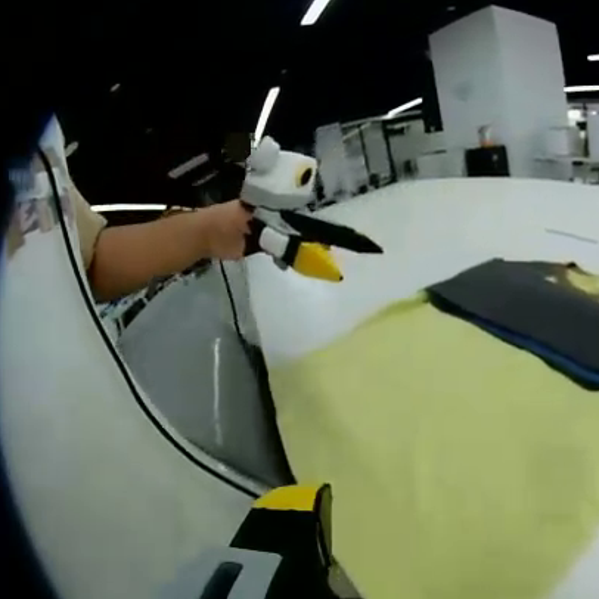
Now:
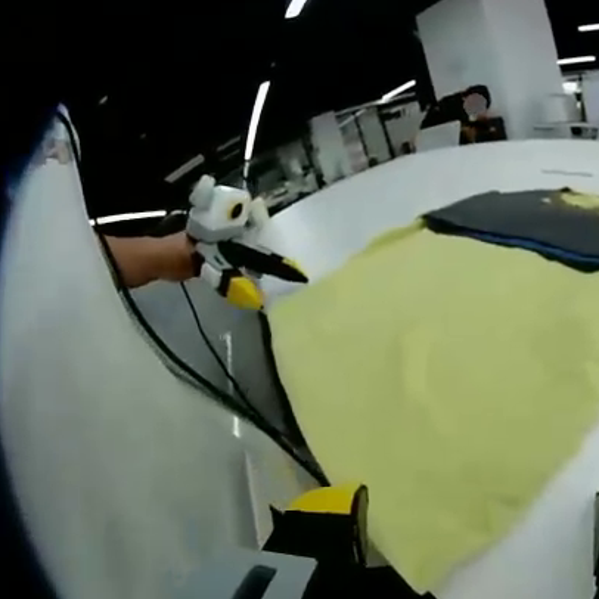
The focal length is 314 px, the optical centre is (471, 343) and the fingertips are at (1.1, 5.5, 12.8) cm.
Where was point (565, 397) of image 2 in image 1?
[557, 537]
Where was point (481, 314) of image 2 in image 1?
[487, 434]
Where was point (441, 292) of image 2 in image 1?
[449, 399]
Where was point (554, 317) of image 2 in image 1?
[553, 444]
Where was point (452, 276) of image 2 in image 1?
[459, 379]
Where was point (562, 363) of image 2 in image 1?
[557, 500]
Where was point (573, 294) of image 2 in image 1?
[573, 418]
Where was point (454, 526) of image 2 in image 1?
out of view
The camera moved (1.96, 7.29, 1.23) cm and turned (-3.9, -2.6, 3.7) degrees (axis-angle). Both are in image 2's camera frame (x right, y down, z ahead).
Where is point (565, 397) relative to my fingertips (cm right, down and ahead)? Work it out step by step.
Match in image 1: (557, 537)
Lens distortion: too large to triangulate
Depth ≈ 15.1 cm
Right of the camera ≈ 4.7 cm
Down from the camera ≈ 2.7 cm
Offset = (right, down, depth) − fingertips = (4.7, 2.7, 15.1) − (1.1, 5.5, 12.8) = (3.6, -2.8, 2.3) cm
Would the fingertips close on that exact spot? no
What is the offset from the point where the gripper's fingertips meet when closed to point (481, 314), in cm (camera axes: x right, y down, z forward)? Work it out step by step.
Match in image 1: (487, 434)
Lens distortion: small
Corrected for the turn = (487, 434) rotated by (3.9, 2.6, -3.7) degrees = (506, 410)
Disparity in y = 410 − 314 = 96 px
Pixels from centre = 410 − 343 = 67 px
Depth = (focal length × move down − pixels from centre × move ahead) ÷ disparity = (314 × 7.29 − 67 × 1.23) ÷ 96 = (2289.06 − 82.41) ÷ 96 = 2206.65 ÷ 96 = 23.0 cm
Right of the camera = (x − centre x) × depth ÷ focal length = (481 − 471) × 23.0 ÷ 314 = 0.7 cm
Down from the camera = (y − centre y) × depth ÷ focal length = (314 − 343) × 23.0 ÷ 314 = -2.1 cm
Offset = (right, down, depth) − fingertips = (0.7, -2.1, 23.0) − (1.1, 5.5, 12.8) = (-0.4, -7.6, 10.2) cm
Would the fingertips close on that exact spot? no
